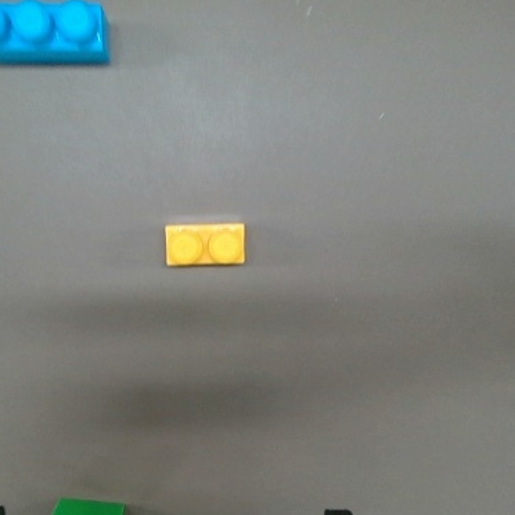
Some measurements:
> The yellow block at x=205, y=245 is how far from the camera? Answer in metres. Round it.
0.43 m.
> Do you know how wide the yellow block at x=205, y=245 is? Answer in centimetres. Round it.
3 cm.
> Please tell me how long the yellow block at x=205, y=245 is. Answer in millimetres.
62 mm.
